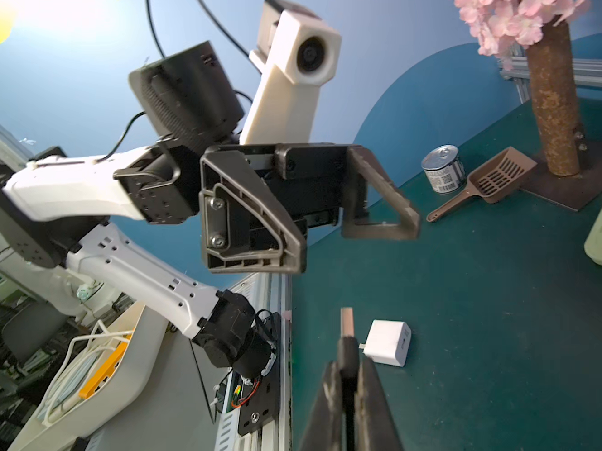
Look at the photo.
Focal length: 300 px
> Tell me if the white cube charger @ (x=389, y=337) would slide into a 0.1 m opening without touching the sides. Return a boolean.
True
> Estimate how far from the lens the white cube charger @ (x=389, y=337) is. A rough figure will do.
It's 0.42 m away.
> If you measured straight from the brown scoop @ (x=492, y=181) to the white cube charger @ (x=389, y=337) with a ruler, what would you get? A rough figure will do.
Looks like 0.35 m.
